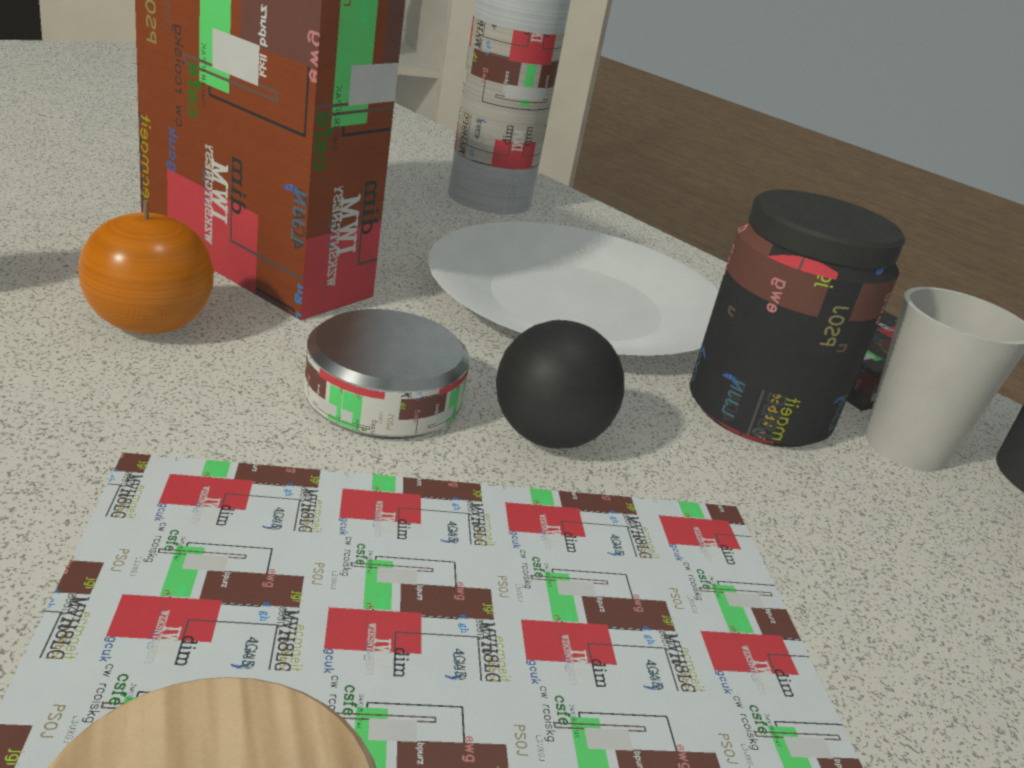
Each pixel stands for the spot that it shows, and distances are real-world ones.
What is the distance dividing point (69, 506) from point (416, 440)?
0.530 ft

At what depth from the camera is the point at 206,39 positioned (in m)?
0.524

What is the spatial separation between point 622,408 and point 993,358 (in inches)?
7.80

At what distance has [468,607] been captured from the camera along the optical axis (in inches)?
14.40

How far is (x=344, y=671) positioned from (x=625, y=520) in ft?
0.531

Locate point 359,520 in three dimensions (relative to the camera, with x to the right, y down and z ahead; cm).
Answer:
(-6.7, 6.0, 40.0)

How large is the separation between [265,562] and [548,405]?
151 millimetres

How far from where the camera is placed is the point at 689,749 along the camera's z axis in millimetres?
324

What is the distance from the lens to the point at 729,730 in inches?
13.17

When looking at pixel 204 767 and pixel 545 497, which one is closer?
pixel 204 767

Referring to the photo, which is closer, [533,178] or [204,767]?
[204,767]

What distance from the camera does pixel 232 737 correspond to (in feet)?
0.565

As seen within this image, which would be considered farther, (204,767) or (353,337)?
(353,337)

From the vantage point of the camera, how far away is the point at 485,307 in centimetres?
58.3

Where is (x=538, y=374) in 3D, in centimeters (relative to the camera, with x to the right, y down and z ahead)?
(1.3, -0.5, 44.0)

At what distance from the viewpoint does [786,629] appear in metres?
0.388

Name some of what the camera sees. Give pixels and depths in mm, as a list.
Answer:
- can (385,373): 446 mm
- cup (940,375): 492 mm

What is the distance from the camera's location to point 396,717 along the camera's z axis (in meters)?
0.314
